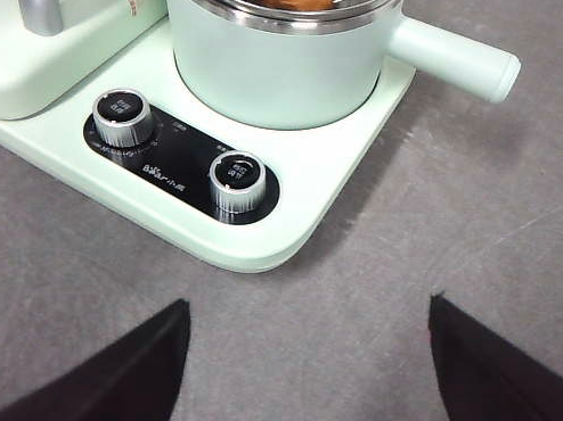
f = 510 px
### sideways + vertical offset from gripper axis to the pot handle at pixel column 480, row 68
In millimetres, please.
Go 103mm right and 29mm up.

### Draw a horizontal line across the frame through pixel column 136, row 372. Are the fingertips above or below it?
In the frame, the fingertips are above pixel column 136, row 372.

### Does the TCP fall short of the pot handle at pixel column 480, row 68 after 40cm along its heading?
No.

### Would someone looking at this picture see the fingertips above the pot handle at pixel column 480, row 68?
No.

